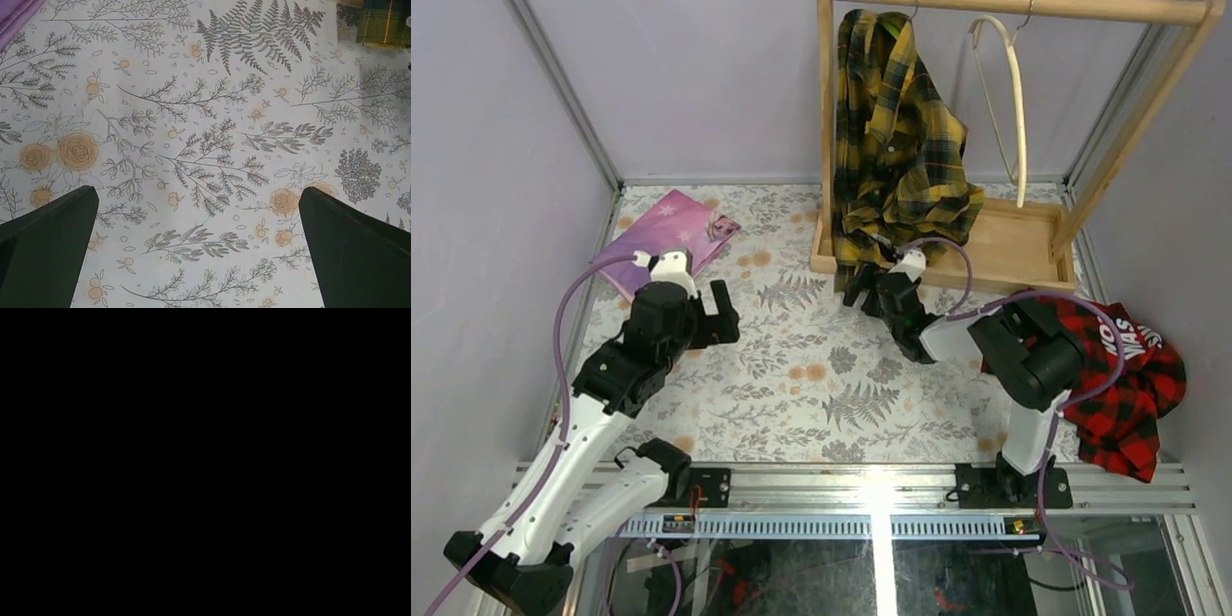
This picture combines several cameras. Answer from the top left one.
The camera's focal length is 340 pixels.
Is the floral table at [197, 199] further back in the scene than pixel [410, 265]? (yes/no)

yes

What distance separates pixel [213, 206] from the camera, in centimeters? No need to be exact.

Pixel [213, 206] lies at roughly 35 cm from the camera.

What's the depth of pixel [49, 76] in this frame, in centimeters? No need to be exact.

The distance from the camera to pixel [49, 76] is 34 cm.

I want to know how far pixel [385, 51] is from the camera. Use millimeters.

In this image, the depth of pixel [385, 51] is roughly 412 mm.

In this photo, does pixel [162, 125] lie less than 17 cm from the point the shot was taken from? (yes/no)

no

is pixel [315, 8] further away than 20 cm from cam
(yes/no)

yes

